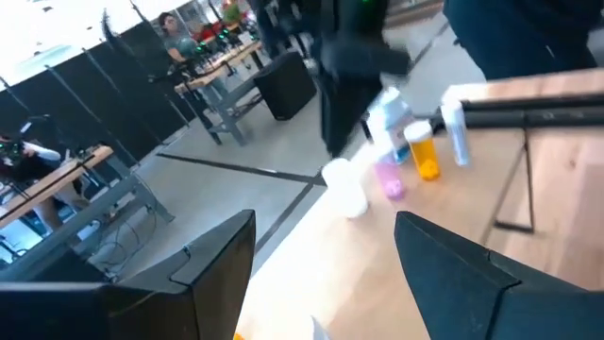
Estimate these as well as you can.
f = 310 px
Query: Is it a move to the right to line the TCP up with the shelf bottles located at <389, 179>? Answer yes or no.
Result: Yes
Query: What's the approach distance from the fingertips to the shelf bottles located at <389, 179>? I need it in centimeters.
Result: Close to 23.6 centimeters.
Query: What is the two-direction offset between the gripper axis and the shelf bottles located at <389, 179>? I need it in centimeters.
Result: It's 8.8 centimeters right and 7.4 centimeters down in the gripper's frame.
